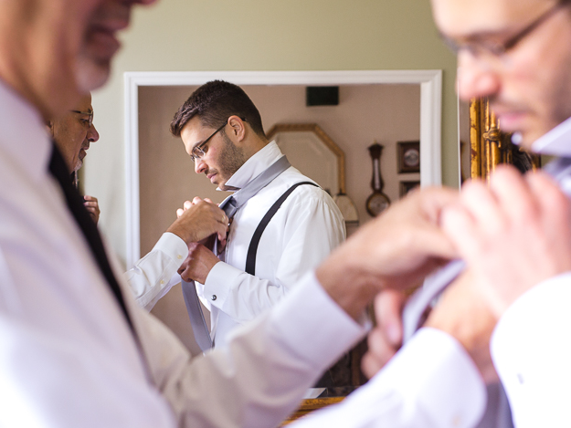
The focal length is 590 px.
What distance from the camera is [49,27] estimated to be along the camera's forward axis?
574mm

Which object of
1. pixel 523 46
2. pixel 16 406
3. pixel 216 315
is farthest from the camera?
pixel 216 315

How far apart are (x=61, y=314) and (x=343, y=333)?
399 mm

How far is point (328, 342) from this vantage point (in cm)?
75

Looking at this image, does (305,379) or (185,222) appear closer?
(305,379)

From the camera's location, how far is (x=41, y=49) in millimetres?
580

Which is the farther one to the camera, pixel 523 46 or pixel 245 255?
pixel 245 255

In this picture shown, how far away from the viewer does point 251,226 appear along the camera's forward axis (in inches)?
70.9

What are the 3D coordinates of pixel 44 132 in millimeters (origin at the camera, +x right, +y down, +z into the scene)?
(-240, -81, 605)

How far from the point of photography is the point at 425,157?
1.93 meters

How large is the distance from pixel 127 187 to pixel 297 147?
1.80 feet

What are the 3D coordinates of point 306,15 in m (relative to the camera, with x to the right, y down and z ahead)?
(0.07, -0.65, 1.94)

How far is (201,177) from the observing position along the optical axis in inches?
70.8

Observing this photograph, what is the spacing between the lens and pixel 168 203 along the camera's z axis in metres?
1.84

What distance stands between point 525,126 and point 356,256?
26 centimetres

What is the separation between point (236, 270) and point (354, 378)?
506 millimetres

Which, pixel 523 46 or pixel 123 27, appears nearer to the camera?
pixel 523 46

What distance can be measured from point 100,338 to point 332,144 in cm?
136

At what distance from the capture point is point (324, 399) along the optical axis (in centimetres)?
182

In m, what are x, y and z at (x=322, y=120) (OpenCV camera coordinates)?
(0.11, -0.29, 1.81)

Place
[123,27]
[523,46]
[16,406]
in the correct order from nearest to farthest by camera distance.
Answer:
[16,406] → [523,46] → [123,27]

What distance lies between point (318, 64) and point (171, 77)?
0.47 meters

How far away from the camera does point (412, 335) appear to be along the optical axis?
24.4 inches
